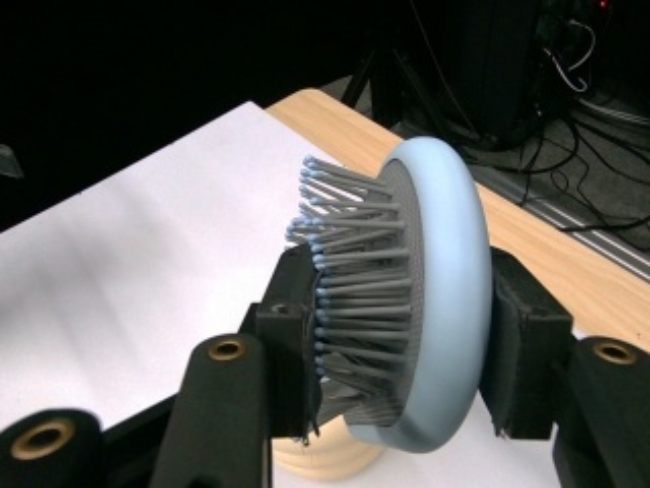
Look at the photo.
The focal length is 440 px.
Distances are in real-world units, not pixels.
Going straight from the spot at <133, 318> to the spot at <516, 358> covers 403 mm.
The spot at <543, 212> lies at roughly 1298 mm from the camera.
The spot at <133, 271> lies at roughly 452 mm from the camera.
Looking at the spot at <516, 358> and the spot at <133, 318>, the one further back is the spot at <133, 318>.
